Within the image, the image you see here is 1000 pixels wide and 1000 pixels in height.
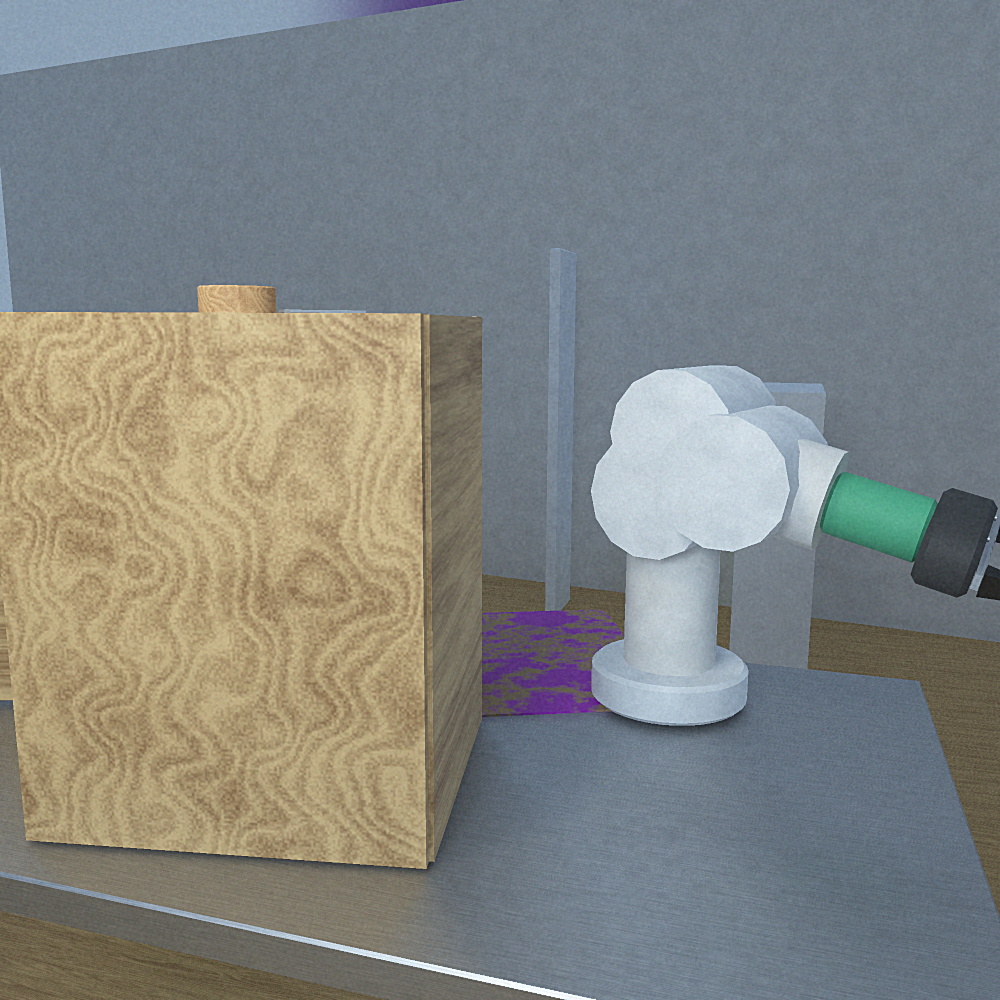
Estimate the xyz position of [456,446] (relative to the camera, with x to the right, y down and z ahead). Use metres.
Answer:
(-0.030, -0.037, 0.650)

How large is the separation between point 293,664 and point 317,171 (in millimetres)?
4283

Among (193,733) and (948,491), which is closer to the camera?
(193,733)

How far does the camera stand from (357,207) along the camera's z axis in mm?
4403

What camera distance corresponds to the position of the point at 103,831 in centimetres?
62.0

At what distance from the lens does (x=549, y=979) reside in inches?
19.68

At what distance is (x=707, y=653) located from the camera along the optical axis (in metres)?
0.839

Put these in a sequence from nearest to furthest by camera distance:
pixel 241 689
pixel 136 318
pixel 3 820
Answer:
pixel 136 318
pixel 241 689
pixel 3 820

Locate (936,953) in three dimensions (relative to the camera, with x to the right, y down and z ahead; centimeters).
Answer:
(24.1, 25.0, 52.2)

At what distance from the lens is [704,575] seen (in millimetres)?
819

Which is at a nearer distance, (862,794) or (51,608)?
(51,608)

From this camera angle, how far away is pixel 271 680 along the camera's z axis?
0.586m

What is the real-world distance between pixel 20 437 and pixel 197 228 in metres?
4.637

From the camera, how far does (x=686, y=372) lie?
75.8 cm

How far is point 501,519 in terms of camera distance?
170.83 inches

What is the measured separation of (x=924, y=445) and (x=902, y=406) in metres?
0.165

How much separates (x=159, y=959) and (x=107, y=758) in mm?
1371

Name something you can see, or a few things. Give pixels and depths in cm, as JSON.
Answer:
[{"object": "cylinder", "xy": [236, 299], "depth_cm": 66.0}]
